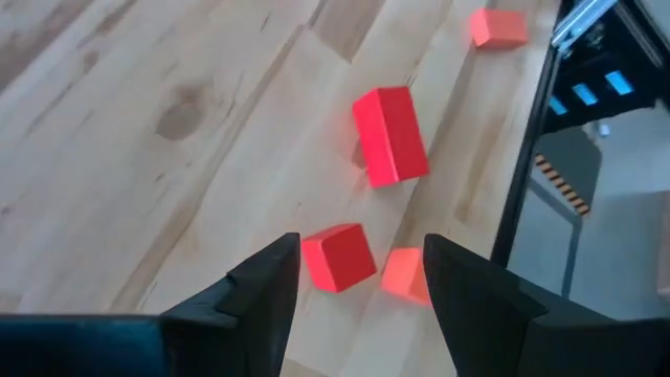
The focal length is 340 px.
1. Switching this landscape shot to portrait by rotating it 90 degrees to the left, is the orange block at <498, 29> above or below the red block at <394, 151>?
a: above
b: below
a: above
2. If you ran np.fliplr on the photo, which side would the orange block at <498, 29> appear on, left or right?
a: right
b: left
b: left
